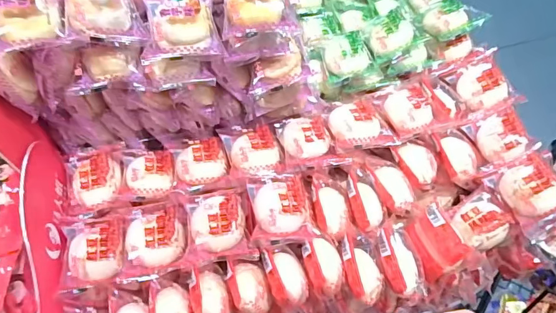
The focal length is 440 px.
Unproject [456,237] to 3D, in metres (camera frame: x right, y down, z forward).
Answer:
(0.188, 0.086, 0.462)

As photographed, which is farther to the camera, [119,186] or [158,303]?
[119,186]

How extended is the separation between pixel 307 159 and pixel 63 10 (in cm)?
28.6

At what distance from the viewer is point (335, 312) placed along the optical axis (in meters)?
0.469

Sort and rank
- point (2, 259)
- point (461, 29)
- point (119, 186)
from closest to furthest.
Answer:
point (2, 259) < point (119, 186) < point (461, 29)

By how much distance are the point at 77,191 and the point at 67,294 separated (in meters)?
0.114

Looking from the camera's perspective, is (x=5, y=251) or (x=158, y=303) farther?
(x=158, y=303)

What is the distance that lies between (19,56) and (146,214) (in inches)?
7.83

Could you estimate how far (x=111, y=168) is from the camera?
49.6 centimetres

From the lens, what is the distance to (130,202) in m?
0.491

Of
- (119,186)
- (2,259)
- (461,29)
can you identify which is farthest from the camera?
(461,29)

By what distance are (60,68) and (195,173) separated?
0.170 metres

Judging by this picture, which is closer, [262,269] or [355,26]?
[262,269]

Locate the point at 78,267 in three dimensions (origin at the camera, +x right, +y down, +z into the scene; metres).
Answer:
(-0.199, 0.111, 0.439)

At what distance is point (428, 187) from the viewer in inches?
20.11

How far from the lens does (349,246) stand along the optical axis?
0.461 metres

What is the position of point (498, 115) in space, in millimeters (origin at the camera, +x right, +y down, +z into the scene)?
(266, -49, 530)

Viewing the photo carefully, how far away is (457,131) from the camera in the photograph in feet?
1.778

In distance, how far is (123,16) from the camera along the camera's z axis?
0.419m

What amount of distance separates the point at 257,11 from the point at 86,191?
0.882 feet

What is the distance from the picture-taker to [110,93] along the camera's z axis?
446mm

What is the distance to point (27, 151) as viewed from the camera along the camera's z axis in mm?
443

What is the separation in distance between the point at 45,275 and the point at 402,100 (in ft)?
1.408
